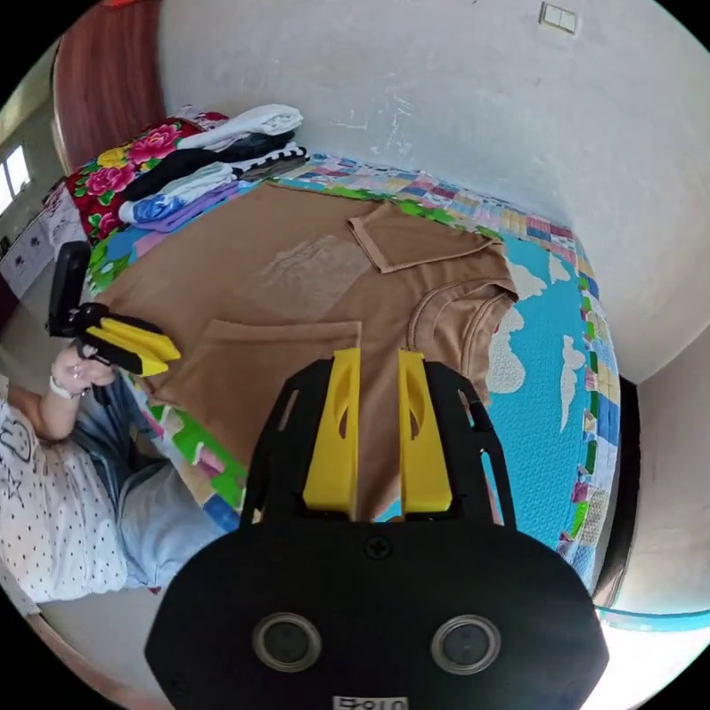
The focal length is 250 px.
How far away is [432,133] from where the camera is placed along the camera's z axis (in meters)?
0.74

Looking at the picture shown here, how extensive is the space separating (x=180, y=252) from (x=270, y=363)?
0.54 m

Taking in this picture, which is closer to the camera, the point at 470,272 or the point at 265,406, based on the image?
the point at 265,406

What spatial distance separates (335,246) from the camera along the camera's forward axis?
546 mm

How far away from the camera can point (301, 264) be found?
0.51 metres

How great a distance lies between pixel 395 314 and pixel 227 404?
0.975 feet

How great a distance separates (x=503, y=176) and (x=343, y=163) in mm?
736

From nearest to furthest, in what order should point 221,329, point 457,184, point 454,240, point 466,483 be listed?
point 466,483 → point 221,329 → point 454,240 → point 457,184

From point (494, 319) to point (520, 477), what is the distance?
26.9 cm

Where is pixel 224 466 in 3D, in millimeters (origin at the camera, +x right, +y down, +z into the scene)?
(-176, 146, 293)

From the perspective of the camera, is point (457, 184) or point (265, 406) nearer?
point (265, 406)

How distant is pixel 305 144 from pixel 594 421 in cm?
157.6

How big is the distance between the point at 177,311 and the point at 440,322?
0.52m

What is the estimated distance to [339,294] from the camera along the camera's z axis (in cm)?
44.8

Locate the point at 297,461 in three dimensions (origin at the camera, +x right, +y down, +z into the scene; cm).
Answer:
(-1.8, 3.1, 7.0)

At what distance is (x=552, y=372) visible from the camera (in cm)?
33.7

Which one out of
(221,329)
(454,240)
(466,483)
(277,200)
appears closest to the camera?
(466,483)

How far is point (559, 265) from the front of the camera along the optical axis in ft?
1.71

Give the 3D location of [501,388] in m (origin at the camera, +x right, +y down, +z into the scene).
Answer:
(0.216, 0.051, 0.330)

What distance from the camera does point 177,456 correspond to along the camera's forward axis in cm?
37.5

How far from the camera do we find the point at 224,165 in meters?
0.73

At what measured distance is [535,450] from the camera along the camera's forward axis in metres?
0.27

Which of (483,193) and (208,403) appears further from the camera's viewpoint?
(483,193)
